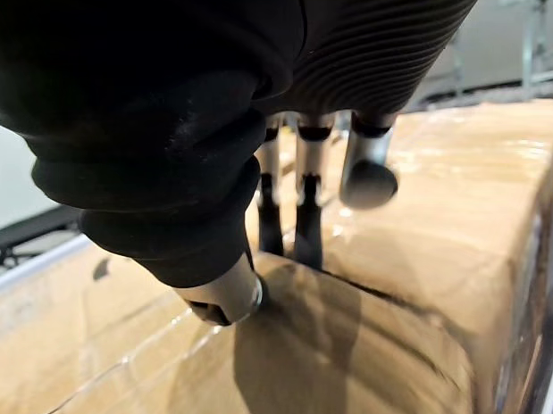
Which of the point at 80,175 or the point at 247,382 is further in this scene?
the point at 247,382

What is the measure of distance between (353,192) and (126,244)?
0.302 ft

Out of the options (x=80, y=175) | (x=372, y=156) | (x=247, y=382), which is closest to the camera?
(x=80, y=175)

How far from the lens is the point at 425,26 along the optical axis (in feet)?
0.194

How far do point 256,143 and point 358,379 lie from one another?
67 millimetres

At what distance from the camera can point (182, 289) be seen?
77mm

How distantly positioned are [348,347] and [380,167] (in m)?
0.073

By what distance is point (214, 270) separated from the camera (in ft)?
0.234

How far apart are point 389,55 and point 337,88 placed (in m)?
0.015

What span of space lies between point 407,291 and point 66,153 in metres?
0.118

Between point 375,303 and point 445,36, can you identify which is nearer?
point 445,36

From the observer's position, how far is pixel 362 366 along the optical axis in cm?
7.4

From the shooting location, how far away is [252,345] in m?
0.090

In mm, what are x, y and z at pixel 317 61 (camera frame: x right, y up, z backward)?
(10, 35, -67)

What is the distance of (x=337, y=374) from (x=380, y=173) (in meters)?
0.080

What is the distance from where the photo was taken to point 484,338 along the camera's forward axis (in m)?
0.074

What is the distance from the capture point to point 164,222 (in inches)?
2.39

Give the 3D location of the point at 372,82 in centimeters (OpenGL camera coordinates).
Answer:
(2.6, 3.4, -7.6)

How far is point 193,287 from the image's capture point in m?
0.074

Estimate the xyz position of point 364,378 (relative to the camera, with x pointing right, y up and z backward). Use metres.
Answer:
(0.023, -0.046, -0.070)

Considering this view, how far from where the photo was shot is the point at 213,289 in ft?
0.253

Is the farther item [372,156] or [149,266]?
[372,156]

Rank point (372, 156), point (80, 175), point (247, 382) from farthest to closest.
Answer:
1. point (372, 156)
2. point (247, 382)
3. point (80, 175)
